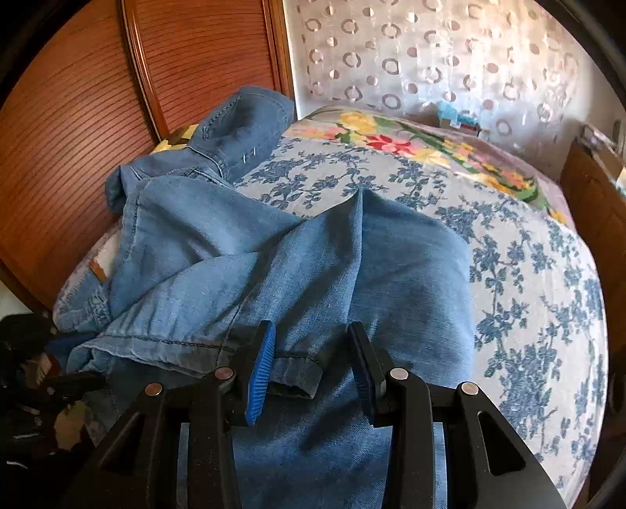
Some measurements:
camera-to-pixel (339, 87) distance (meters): 1.309
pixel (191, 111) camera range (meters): 0.688
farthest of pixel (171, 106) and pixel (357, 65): pixel (357, 65)
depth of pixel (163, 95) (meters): 0.561
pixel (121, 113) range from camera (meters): 0.468
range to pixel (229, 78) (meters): 0.752
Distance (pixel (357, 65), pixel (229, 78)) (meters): 0.922
